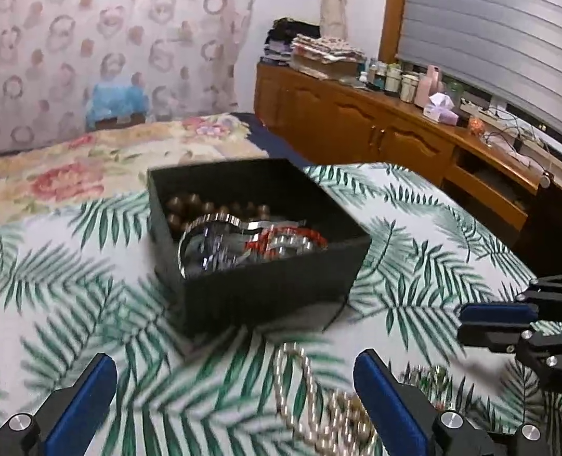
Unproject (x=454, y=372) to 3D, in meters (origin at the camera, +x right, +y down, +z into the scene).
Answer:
(0.133, 0.100, 0.195)

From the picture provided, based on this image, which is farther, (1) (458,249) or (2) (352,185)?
(2) (352,185)

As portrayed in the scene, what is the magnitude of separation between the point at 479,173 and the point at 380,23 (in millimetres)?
1172

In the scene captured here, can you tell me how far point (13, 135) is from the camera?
1364mm

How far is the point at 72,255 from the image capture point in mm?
222

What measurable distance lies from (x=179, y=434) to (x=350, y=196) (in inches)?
12.13

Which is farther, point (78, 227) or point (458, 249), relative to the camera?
point (458, 249)

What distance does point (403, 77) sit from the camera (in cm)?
152.7

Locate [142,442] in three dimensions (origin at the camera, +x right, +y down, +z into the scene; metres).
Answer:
(-0.068, 0.109, 0.125)

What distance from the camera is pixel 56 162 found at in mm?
960

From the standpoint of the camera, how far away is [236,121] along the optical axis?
4.618 feet

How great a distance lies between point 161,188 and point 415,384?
9.45 inches

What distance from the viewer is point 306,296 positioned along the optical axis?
8.34 inches

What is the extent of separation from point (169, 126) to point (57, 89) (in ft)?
2.983

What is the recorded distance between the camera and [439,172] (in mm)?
1211

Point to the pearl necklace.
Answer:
(323, 421)

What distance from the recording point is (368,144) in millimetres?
1500

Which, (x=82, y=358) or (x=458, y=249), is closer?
(x=82, y=358)
